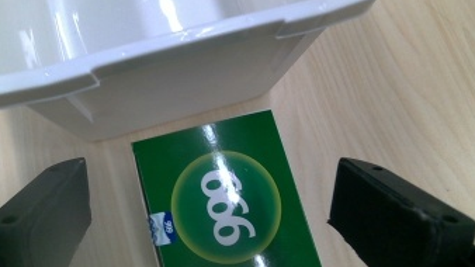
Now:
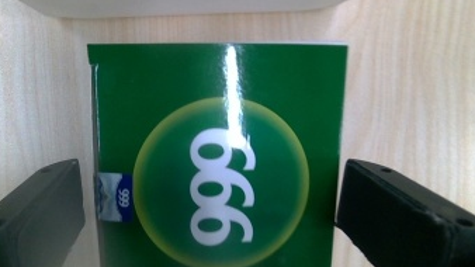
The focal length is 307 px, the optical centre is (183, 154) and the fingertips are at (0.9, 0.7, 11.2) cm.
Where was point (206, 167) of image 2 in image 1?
[213, 195]
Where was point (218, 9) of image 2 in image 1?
[195, 110]
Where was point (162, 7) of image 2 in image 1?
[160, 118]
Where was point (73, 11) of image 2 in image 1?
[102, 133]
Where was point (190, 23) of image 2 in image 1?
[179, 124]
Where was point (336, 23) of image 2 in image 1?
[274, 100]
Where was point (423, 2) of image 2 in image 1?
[322, 76]
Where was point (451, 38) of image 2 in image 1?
[350, 92]
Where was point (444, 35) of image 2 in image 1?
[345, 91]
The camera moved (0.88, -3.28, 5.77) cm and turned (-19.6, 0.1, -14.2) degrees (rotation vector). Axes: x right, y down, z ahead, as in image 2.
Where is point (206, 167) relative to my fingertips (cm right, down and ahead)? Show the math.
Match in image 1: (213, 195)
Lens distortion: small
With the camera's turn undone = (213, 195) rotated by (19.6, -0.1, 14.2) degrees = (215, 96)
Shift in y = 96 - 167 = -71 px
Pixels from centre = 96 - 154 = -58 px
Depth = (focal length * move down - pixels from centre * move ahead) / shift = (307 * (-3.28) - (-58) * 5.77) / (-71) = (-1006.96 - (-334.66)) / (-71) = -672.3 / (-71) = 9.5 cm
Right of the camera = (x - centre x) * depth / focal length = (206 - 183) * 9.5 / 307 = 0.7 cm
Down from the camera = (y - centre y) * depth / focal length = (167 - 154) * 9.5 / 307 = 0.4 cm
Offset = (right, down, depth) - fingertips = (0.7, 0.4, 9.5) - (0.9, 0.7, 11.2) = (-0.2, -0.3, -1.7) cm
Between the fingers? yes
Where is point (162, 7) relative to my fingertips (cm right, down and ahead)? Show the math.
Match in image 1: (160, 118)
Lens distortion: small
With the camera's turn undone = (160, 118) rotated by (19.6, -0.1, 14.2) degrees = (182, -2)
Shift in x = 182 - 162 = 20 px
Pixels from centre = 182 - 183 = -1 px
Depth = (focal length * move right - pixels from centre * move ahead) / shift = (307 * 0.88 - (-1) * 5.77) / 20 = (270.16 - (-5.77)) / 20 = 275.93 / 20 = 13.8 cm
Right of the camera = (x - centre x) * depth / focal length = (162 - 183) * 13.8 / 307 = -0.9 cm
Down from the camera = (y - centre y) * depth / focal length = (7 - 154) * 13.8 / 307 = -6.6 cm
Offset = (right, down, depth) - fingertips = (-0.9, -6.6, 13.8) - (0.9, 0.7, 11.2) = (-1.8, -7.3, 2.6) cm
Between the fingers? no
